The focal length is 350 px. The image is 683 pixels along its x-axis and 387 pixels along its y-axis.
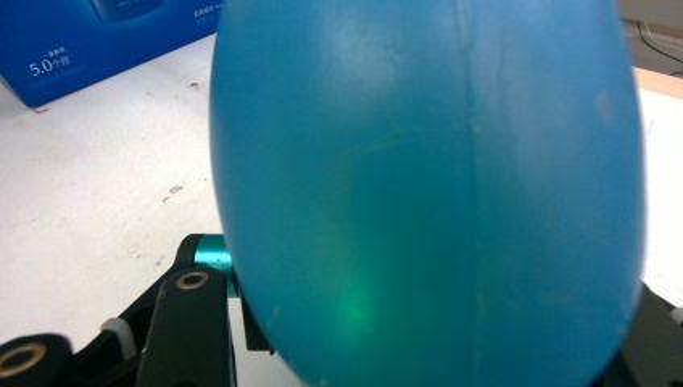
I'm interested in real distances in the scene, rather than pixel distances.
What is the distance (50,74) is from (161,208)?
21.2 cm

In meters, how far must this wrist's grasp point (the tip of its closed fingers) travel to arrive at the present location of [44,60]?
0.370

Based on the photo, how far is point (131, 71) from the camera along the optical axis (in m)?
0.370

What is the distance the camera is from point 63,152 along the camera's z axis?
0.919 ft

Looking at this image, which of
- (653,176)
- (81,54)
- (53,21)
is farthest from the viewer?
(81,54)

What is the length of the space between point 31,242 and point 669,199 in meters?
0.428

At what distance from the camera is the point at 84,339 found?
6.98 inches

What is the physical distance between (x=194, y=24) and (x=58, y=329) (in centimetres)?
35.0

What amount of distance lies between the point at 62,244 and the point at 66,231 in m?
0.011

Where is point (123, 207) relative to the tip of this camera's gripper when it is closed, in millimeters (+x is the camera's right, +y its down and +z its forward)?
(-158, 3, 127)

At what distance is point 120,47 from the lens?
35.8cm

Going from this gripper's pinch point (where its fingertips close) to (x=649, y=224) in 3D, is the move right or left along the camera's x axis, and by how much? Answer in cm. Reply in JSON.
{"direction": "right", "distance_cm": 19.5}

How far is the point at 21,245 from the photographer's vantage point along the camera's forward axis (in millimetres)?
217

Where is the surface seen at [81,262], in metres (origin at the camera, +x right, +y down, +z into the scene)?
(-0.156, 0.042, 0.209)

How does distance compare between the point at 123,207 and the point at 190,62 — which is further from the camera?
the point at 190,62

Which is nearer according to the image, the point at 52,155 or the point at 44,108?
the point at 52,155

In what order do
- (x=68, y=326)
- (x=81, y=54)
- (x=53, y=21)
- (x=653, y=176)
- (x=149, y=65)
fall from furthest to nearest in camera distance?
(x=149, y=65), (x=81, y=54), (x=53, y=21), (x=653, y=176), (x=68, y=326)

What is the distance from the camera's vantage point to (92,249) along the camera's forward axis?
8.47 inches

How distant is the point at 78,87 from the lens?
0.347 metres

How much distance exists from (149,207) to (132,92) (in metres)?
0.166

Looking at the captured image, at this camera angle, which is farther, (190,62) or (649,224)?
(190,62)

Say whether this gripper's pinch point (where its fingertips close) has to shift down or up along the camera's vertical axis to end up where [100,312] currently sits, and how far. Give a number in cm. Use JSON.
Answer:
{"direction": "down", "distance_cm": 5.8}

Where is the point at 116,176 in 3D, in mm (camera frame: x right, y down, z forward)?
(-167, -12, 260)

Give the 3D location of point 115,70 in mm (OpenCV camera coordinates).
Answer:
(-237, -129, 365)

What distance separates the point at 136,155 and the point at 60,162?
58mm

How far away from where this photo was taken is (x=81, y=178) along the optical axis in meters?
0.259

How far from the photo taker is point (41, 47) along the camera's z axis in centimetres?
31.1
